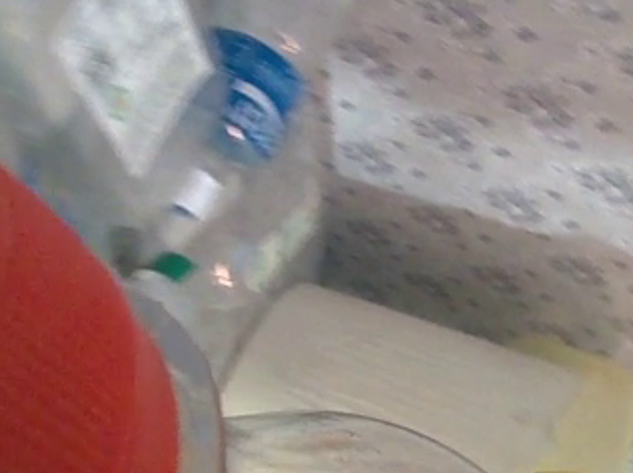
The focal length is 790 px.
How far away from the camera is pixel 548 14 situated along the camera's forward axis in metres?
0.483

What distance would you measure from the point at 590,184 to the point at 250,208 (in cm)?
26.9

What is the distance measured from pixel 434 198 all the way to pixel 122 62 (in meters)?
0.440

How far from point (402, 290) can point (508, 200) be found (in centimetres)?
22.1

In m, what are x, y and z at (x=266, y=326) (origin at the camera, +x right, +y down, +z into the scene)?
(-0.042, 0.075, 0.656)

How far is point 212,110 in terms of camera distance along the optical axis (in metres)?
0.350

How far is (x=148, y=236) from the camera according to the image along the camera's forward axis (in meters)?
0.438

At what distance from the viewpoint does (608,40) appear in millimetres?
479

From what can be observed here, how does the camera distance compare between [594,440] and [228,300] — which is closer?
[228,300]

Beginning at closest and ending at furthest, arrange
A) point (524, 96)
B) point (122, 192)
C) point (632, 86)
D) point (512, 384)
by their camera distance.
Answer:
point (122, 192)
point (632, 86)
point (524, 96)
point (512, 384)

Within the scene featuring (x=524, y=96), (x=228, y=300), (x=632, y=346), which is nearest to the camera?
(x=228, y=300)

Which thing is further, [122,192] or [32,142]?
[122,192]

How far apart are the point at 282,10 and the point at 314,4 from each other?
19mm

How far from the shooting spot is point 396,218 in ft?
2.405

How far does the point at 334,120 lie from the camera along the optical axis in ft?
2.163

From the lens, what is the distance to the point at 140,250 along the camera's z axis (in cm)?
43.6

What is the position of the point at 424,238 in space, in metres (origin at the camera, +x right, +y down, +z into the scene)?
(0.100, 0.002, 0.737)

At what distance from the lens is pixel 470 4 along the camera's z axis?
50.3cm

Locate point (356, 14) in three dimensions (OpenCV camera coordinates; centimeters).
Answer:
(2.8, -15.7, 55.4)

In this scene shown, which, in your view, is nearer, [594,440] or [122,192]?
[122,192]

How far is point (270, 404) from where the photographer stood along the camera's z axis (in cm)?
61.2

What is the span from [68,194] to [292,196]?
195mm

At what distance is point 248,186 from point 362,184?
250 millimetres
